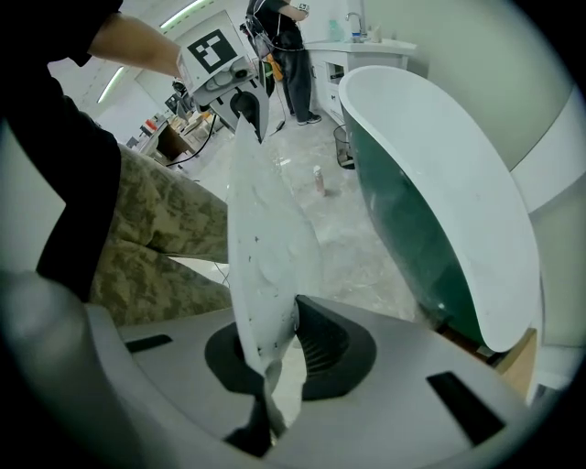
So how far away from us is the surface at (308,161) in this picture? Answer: 1074 millimetres.
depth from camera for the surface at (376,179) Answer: 457 millimetres.
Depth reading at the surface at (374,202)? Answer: 593 millimetres.
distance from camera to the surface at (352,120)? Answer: 365 millimetres.
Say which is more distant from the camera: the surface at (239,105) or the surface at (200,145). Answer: The surface at (200,145).
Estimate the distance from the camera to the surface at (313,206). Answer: 932 millimetres.
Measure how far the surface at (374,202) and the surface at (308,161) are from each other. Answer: 703 millimetres.
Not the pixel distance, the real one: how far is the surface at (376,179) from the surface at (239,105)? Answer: 489 millimetres.
